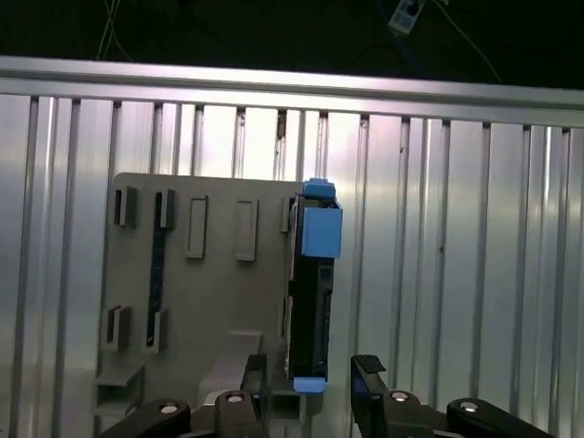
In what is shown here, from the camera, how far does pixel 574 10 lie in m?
1.228

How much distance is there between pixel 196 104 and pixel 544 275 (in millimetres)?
377

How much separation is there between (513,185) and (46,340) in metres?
0.476

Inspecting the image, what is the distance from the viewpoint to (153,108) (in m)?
0.362

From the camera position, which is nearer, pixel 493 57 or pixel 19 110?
pixel 19 110

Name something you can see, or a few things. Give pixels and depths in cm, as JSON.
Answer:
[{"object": "disk", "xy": [310, 279], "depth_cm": 20.5}]

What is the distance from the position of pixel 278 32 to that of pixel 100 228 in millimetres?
1045

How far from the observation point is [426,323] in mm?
362

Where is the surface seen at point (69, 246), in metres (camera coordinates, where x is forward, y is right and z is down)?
(0.356, -0.214, 0.026)

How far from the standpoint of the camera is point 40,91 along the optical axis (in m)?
0.359

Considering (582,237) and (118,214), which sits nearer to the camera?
(118,214)

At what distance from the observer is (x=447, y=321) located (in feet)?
1.187

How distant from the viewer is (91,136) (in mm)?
360

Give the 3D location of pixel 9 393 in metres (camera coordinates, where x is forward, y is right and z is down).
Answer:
(0.350, -0.270, 0.167)

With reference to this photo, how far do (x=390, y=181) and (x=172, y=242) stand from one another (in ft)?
0.706

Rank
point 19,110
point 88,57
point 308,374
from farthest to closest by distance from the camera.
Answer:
1. point 88,57
2. point 19,110
3. point 308,374

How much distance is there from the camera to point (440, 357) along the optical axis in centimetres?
36.0

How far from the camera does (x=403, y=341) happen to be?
1.183 ft
